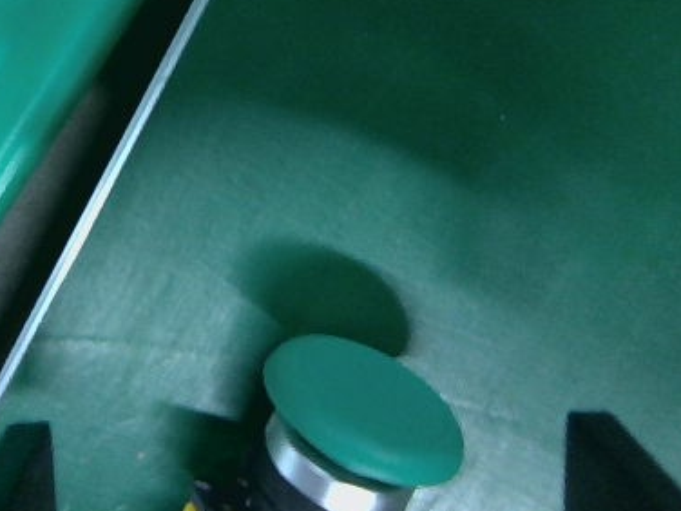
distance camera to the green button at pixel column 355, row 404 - 6.1 in
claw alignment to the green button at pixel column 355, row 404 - 0.4 in right, 0.3 in up
